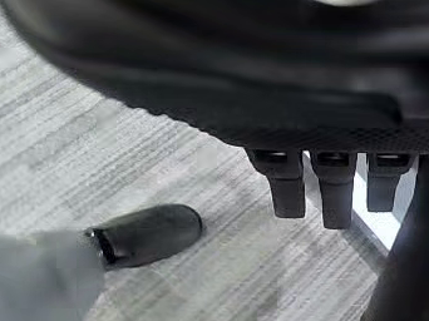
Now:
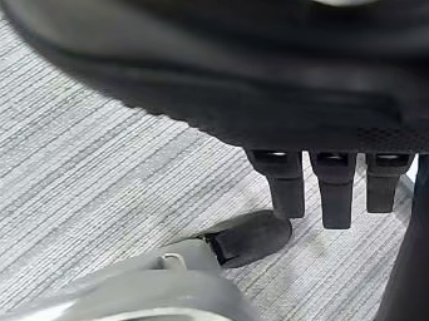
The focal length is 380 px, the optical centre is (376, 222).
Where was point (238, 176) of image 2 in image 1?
[141, 165]
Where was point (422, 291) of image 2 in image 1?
on the gripper
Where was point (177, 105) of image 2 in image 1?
on the gripper
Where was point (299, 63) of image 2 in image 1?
on the gripper
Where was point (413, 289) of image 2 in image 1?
on the gripper
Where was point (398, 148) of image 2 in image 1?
on the gripper
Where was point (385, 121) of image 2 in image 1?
on the gripper
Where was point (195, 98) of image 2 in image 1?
on the gripper
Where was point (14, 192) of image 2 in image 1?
out of view
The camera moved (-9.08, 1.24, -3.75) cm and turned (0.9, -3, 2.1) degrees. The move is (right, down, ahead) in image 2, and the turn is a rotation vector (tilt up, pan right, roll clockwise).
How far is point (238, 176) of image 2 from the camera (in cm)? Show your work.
Match in image 1: (141, 165)
Lens distortion: small
With the camera's turn undone = (141, 165) rotated by (-0.9, 3, -2.1) degrees = (166, 181)
Shift in x = 166 - 238 = -72 px
Pixels from centre = 166 - 376 = -210 px
Depth = (focal length · move right - pixels from centre · move ahead) / shift = (380 · (-9.08) - (-210) · (-3.75)) / (-72) = (-3450.4 - 787.5) / (-72) = -4237.9 / (-72) = 58.9 cm
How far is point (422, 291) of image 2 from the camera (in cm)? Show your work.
Match in image 1: it moves with the camera, so can't triangulate
Estimated depth ≈ 9.6 cm
